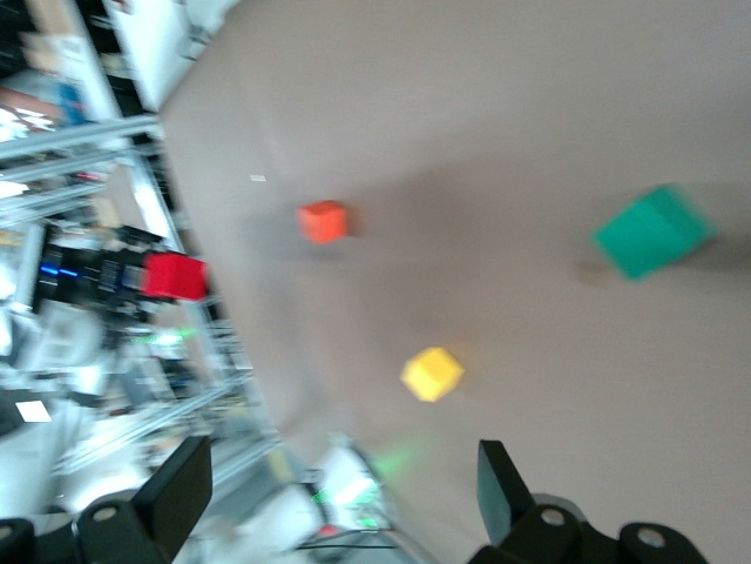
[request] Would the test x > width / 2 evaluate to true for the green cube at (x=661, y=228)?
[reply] Yes
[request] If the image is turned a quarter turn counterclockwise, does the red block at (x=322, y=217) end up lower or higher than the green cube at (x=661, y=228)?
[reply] Lower
